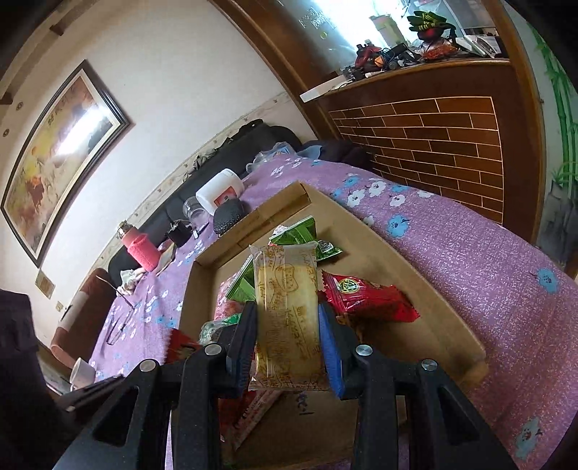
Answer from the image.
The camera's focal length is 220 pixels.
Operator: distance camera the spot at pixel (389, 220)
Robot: 19.4 cm.
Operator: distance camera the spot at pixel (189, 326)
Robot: 23.0 cm.
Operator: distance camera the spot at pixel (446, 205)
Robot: 16.3 cm.
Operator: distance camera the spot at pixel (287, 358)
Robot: 10.4 cm.
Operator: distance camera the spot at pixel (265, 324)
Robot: 11.5 cm.
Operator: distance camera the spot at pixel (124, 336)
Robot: 40.3 cm.
